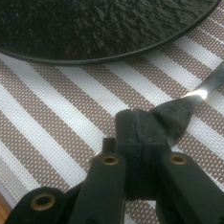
Which one's nearer, the dark plate at (68, 26) or the spot at (47, 184)? It looks like the spot at (47, 184) is nearer.
Need depth of the fork at (217, 78) from the camera. The depth is 13.0 cm.
Is the spot at (160, 193) farther from the camera than the spot at (112, 51), or is it the other way around? The spot at (112, 51) is deeper.
Quick one: depth of the spot at (24, 150)? Somewhere near 12.3 cm.
